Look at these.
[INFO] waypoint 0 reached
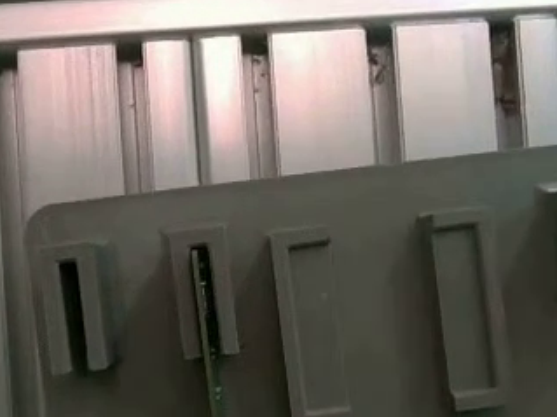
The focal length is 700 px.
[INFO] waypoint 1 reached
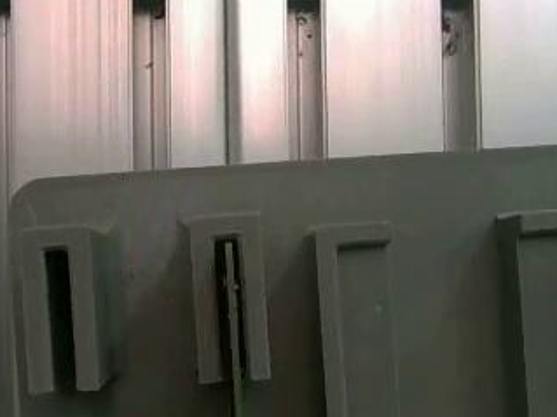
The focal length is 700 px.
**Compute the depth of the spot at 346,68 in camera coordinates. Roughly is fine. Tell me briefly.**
Somewhere near 18 centimetres.

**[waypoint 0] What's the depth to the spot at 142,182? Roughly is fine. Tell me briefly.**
About 22 centimetres.

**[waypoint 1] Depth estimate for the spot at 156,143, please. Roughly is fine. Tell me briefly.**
Depth: 18 centimetres.

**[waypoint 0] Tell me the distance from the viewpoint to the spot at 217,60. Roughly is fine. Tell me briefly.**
22 centimetres from the camera.

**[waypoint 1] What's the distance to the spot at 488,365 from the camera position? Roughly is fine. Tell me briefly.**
About 17 centimetres from the camera.

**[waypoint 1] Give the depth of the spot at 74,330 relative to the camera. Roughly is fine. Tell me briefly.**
Roughly 14 centimetres from the viewpoint.

